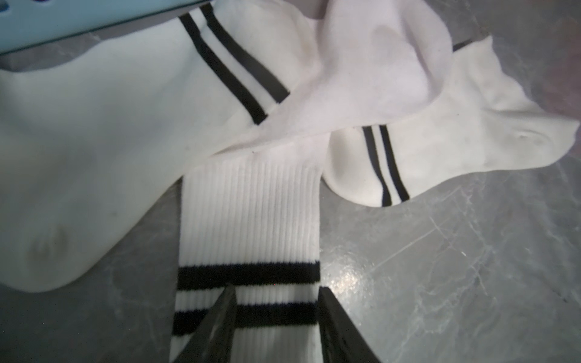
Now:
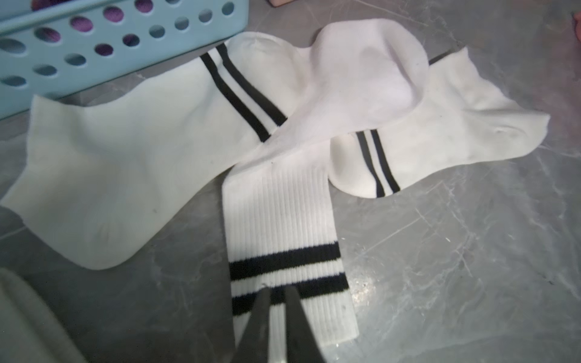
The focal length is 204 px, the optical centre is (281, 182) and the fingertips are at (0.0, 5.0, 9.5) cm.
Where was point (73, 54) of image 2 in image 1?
out of view
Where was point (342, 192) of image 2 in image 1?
[343, 199]
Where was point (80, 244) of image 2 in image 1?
[12, 258]
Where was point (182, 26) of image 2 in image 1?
out of view
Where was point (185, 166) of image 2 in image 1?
[154, 153]
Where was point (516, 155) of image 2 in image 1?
[539, 165]
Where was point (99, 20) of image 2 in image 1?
out of view
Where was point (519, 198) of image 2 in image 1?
[537, 208]
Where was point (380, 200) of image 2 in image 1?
[390, 208]
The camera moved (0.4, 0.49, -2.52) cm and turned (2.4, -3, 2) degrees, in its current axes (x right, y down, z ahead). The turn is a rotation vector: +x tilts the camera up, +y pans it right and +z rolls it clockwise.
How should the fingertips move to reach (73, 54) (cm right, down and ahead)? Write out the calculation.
Match in image 1: out of view, so can't triangulate
Estimated depth ~ 11.4 cm
Right of the camera ~ -11.6 cm
Down from the camera ~ -6.8 cm
Offset = (right, down, depth) - fingertips = (-11.6, -6.8, 11.4) - (0.0, 5.0, 9.5) = (-11.6, -11.8, 1.9) cm
Between the fingers? no
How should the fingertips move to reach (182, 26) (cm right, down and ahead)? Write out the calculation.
Match in image 1: out of view, so can't triangulate
Estimated depth ~ 13.0 cm
Right of the camera ~ -6.3 cm
Down from the camera ~ -9.4 cm
Offset = (right, down, depth) - fingertips = (-6.3, -9.4, 13.0) - (0.0, 5.0, 9.5) = (-6.3, -14.4, 3.5) cm
Between the fingers? no
